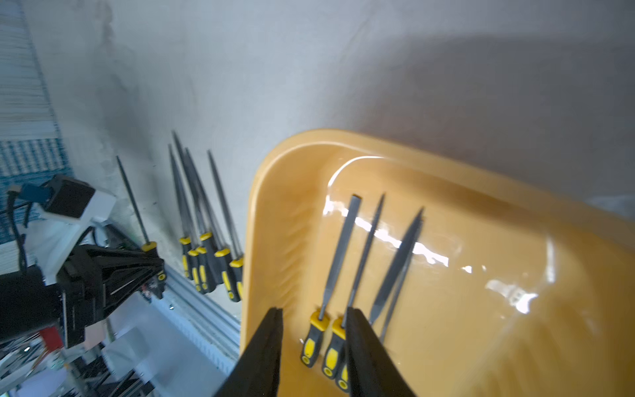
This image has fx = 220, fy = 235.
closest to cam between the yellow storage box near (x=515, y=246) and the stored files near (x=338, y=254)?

the yellow storage box

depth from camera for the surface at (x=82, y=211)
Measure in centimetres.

Roughly 21.1 cm from the viewpoint.

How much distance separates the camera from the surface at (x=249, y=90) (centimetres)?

18.4 cm from the camera.

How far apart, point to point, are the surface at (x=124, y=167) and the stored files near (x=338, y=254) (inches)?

Approximately 15.0 in.

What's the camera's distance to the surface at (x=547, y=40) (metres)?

About 0.095 m from the camera.

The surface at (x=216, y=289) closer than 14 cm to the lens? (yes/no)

no

